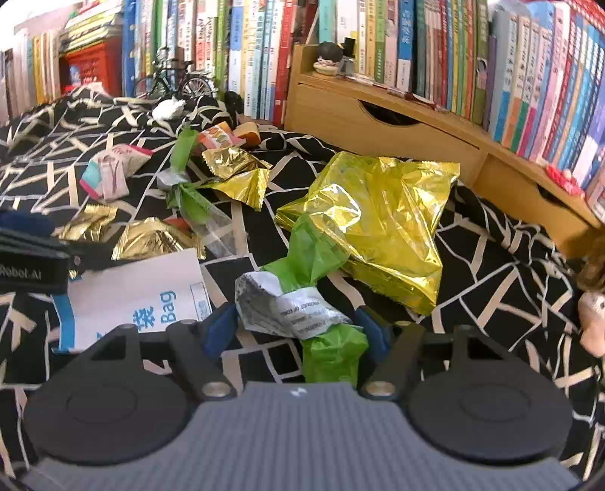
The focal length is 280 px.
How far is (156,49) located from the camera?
36.6cm

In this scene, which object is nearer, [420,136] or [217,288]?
[217,288]

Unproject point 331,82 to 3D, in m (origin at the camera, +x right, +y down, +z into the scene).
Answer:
(0.041, -0.191, 0.304)

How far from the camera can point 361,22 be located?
28.6cm

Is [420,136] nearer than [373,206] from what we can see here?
No

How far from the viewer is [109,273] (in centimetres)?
16.2

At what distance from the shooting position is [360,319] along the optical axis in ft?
0.401

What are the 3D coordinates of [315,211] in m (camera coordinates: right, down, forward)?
(0.013, -0.022, 0.213)

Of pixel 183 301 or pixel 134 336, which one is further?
pixel 183 301

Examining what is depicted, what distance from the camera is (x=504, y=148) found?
0.262m

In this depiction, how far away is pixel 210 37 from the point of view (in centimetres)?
34.6

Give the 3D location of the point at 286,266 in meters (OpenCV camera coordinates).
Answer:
(-0.007, 0.015, 0.169)

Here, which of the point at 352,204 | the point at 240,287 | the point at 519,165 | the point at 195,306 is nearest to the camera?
the point at 240,287

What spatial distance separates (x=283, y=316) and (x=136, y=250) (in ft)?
0.384

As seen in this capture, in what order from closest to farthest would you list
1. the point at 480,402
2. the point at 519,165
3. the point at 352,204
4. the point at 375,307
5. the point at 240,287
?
the point at 480,402 → the point at 240,287 → the point at 375,307 → the point at 352,204 → the point at 519,165

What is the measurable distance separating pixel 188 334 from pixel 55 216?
9.87 inches

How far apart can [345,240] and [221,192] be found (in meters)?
0.128

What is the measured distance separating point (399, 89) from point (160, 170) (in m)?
0.304

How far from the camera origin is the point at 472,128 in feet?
0.918

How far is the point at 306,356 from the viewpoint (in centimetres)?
12.8

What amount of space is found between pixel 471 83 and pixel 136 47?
1.774 feet

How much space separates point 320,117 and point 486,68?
237 millimetres

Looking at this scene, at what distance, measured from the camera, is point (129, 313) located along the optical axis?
0.159 meters
